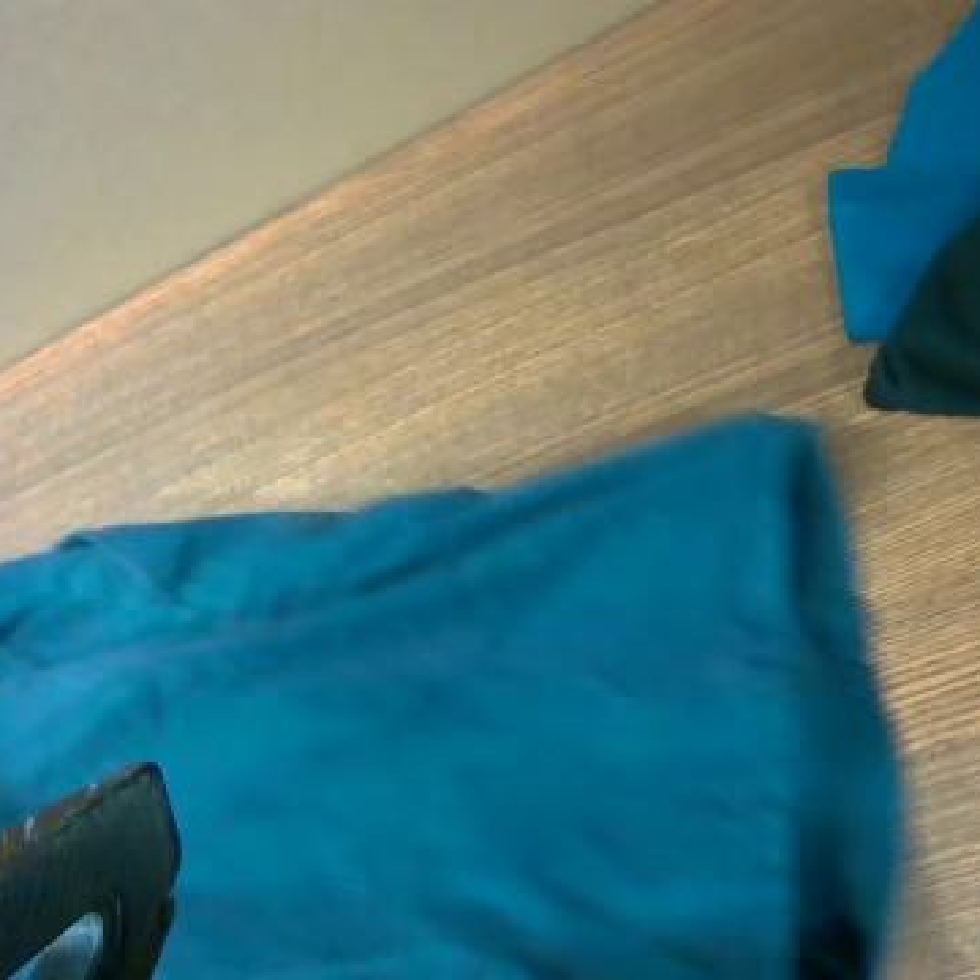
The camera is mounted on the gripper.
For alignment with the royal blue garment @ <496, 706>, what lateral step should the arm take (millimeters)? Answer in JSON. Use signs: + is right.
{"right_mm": -48}
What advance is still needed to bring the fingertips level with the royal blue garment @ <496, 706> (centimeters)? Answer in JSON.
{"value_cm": 20.0}
